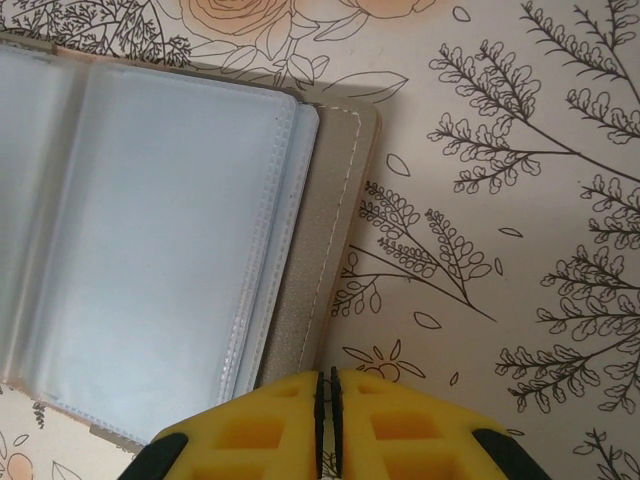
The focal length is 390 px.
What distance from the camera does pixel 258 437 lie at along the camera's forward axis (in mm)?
73

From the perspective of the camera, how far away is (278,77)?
0.10 meters

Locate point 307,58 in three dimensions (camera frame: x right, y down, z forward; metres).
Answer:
(-0.004, -0.045, 0.098)

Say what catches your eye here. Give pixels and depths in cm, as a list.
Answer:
- holder (151,230): 10.0 cm

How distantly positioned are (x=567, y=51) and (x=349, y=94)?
48mm

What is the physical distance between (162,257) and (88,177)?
34mm

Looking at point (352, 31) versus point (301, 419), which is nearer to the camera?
point (301, 419)

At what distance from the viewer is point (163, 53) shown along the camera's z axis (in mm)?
108

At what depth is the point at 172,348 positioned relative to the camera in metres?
0.10

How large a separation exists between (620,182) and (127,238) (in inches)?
4.56

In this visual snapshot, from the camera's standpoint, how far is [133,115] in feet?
0.34

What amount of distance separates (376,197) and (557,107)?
0.04 metres

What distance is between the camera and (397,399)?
74mm

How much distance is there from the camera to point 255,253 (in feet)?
0.31

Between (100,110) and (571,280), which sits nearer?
(571,280)

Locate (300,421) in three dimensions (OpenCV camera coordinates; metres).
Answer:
(-0.004, 0.032, 0.067)

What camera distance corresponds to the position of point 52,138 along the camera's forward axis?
4.35 inches
